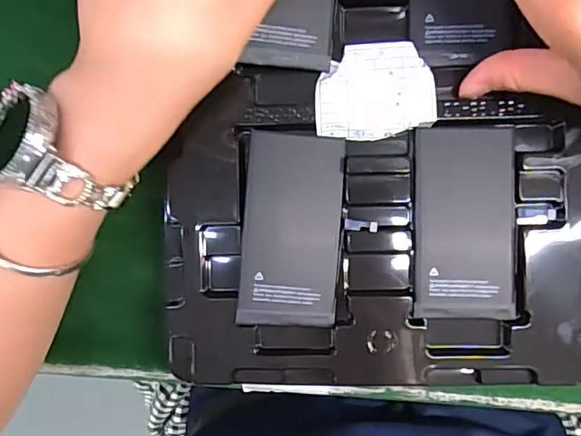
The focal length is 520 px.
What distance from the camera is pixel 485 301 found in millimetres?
264

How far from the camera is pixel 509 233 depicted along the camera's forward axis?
262mm

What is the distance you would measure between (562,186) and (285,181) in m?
0.137

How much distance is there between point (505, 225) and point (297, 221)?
0.106m

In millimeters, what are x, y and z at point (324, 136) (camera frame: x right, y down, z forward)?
(18, -42, 269)

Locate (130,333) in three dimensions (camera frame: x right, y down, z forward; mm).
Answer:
(-95, 68, 306)

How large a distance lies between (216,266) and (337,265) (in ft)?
0.218

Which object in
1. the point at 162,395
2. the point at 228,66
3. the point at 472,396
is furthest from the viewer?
the point at 162,395

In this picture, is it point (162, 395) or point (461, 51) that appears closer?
point (461, 51)

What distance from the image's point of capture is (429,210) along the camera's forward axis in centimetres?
26.6

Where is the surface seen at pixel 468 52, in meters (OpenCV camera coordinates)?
(0.089, -0.083, 0.260)

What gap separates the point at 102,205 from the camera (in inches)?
9.22

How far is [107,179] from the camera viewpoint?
8.88 inches

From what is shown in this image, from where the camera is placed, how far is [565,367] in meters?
0.257

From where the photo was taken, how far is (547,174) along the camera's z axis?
25.8cm

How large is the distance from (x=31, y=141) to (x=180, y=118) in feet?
0.205

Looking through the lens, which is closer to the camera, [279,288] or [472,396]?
[279,288]

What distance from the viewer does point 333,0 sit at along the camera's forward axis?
26.5 centimetres

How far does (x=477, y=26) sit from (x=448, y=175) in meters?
0.076

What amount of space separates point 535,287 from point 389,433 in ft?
0.374

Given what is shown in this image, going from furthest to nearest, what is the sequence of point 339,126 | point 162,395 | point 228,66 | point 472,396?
point 162,395, point 472,396, point 339,126, point 228,66

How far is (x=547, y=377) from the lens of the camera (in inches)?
10.09
